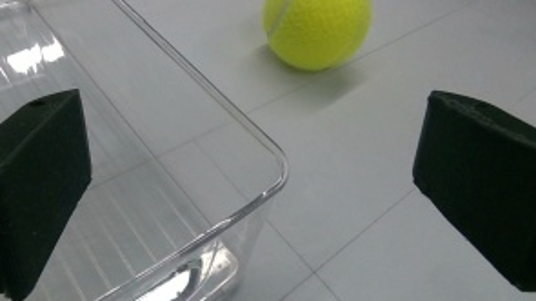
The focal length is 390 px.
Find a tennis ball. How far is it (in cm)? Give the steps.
Pixel: (317, 13)
Endpoints: (264, 15), (369, 15)
Span in pixels = 369 − 264 = 105 px
True span ≈ 6.2 cm
Depth = focal length × true span ÷ span in pixels = 390 × 6.2 ÷ 105 = 23.0 cm
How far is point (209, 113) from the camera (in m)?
0.133
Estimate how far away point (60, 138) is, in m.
0.087
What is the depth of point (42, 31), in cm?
26.1
